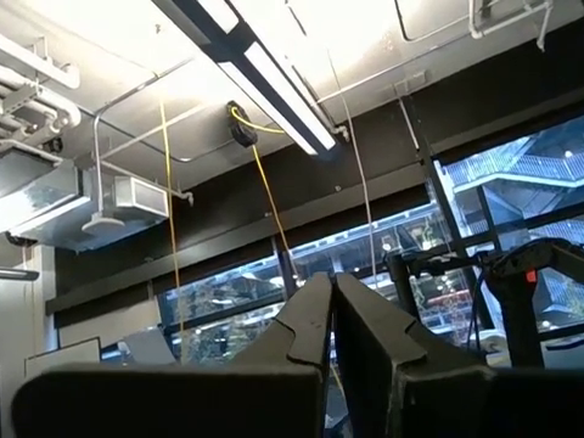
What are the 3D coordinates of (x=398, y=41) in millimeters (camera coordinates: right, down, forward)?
(677, -1128, 2518)

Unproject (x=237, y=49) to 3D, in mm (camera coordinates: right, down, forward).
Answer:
(-208, -649, 1508)

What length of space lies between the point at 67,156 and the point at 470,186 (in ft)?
10.053

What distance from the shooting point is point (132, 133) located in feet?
9.420

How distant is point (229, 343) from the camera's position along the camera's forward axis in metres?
3.375

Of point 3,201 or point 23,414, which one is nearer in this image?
point 23,414

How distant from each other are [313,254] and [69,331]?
101.99 inches

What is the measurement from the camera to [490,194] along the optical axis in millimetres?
2774

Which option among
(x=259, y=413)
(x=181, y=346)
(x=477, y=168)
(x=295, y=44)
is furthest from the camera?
(x=181, y=346)

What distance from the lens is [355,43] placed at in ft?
8.074

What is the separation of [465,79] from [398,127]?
571mm

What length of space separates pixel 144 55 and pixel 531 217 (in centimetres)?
275.9

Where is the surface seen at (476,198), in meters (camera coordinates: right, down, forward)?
(1.316, -0.143, 2.821)

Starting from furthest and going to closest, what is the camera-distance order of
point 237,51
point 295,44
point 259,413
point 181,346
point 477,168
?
point 181,346 > point 477,168 > point 295,44 > point 237,51 > point 259,413

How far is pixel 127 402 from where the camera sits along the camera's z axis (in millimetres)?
35

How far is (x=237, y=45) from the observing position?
1.489 m

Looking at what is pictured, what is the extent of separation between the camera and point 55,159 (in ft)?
8.652

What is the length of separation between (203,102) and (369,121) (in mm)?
1269

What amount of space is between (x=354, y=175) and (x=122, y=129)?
1.752 m

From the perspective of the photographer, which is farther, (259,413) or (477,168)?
(477,168)

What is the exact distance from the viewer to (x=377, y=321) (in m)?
0.073

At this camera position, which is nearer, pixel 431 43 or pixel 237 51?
pixel 237 51

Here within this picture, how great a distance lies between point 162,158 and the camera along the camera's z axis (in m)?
3.228
